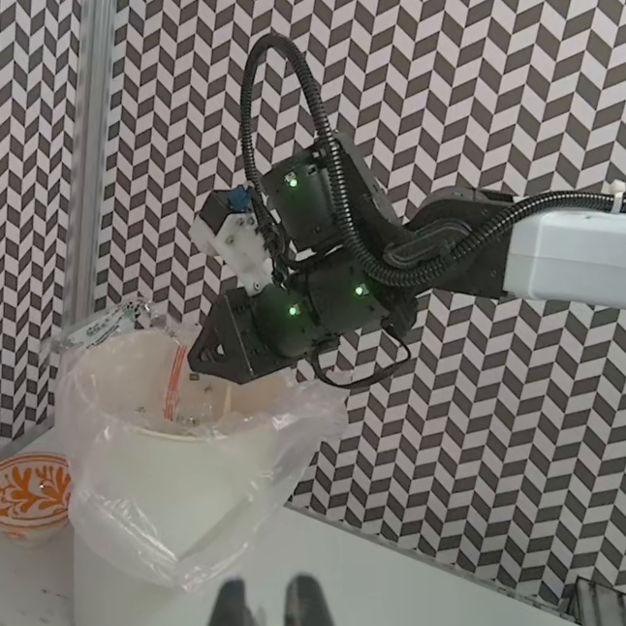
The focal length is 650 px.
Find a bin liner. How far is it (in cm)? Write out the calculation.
Position in the image: (156, 520)
Opposite edges: (55, 399), (281, 503)
Apparent size = √((281 - 55)² + (503 - 399)²) = 249 px
Real size ≈ 19.0 cm
Depth = focal length × real size / apparent size = 650 × 19.0 / 249 = 49.6 cm
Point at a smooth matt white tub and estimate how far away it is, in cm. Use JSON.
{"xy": [136, 620], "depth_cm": 52.4}
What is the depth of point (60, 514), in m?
0.639
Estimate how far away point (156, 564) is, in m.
0.480
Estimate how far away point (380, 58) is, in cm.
71.3
